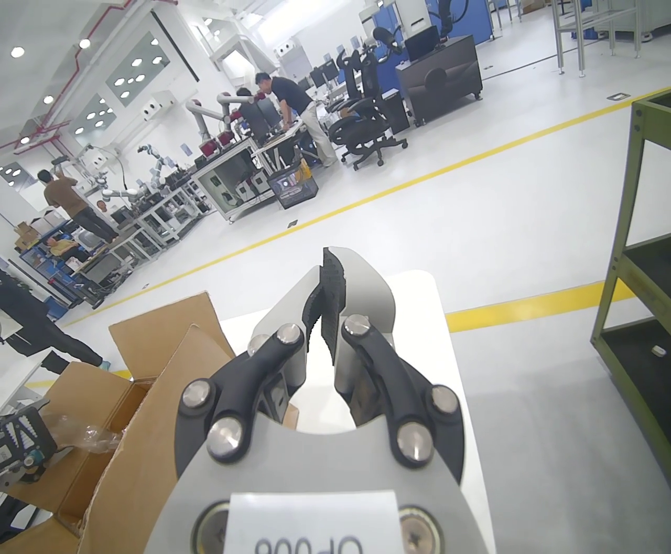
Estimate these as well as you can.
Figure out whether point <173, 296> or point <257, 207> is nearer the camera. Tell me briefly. Pretty sure it's point <173, 296>.
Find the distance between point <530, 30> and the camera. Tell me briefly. Point <530, 30> sits about 13.2 feet away.
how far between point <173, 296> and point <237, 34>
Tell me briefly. approx 18.9 feet
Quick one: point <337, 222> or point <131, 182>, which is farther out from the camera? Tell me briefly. That would be point <131, 182>.
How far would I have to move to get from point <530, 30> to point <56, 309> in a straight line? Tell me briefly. Just about 36.0 feet.
